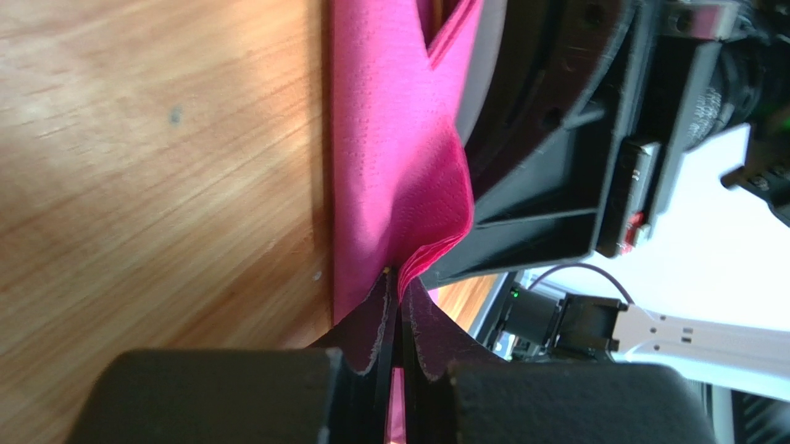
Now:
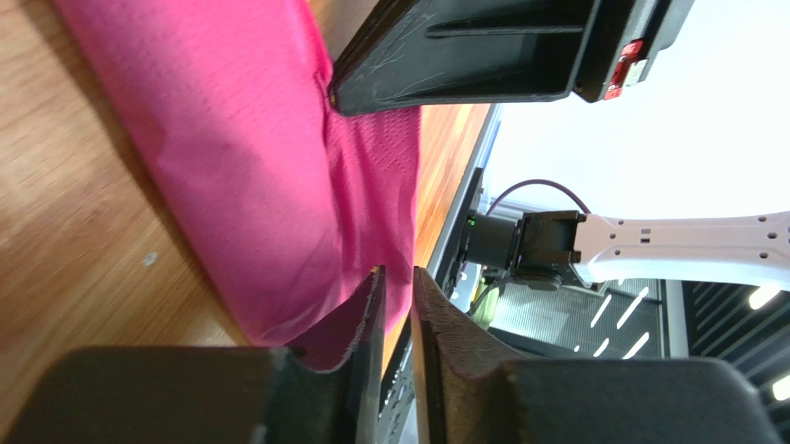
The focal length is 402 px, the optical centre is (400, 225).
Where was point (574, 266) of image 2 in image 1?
[611, 354]
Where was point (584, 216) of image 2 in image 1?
[625, 305]
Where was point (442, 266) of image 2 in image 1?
[482, 332]
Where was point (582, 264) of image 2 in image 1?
[620, 354]
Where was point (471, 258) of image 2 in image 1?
[510, 328]
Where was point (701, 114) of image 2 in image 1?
[752, 222]
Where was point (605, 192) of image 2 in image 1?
[647, 285]
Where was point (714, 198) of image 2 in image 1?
[765, 308]
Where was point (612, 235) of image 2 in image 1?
[653, 329]
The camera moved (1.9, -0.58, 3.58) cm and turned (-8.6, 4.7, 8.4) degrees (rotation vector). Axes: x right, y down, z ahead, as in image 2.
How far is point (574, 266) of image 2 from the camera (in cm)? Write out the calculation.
In image 1: (611, 354)
Lens distortion: small
With the camera's turn undone = (611, 354) rotated by (8.6, -4.7, -8.4) degrees = (576, 259)
Parallax in y = 259 - 266 = -7 px, too small to triangulate
Depth ~ 41.9 cm
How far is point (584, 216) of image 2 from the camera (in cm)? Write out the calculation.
In image 1: (625, 305)
Lens distortion: small
With the camera's turn undone = (625, 305) rotated by (8.6, -4.7, -8.4) degrees = (586, 212)
Parallax in y = 212 - 216 = -4 px, too small to triangulate
Depth ~ 43.1 cm
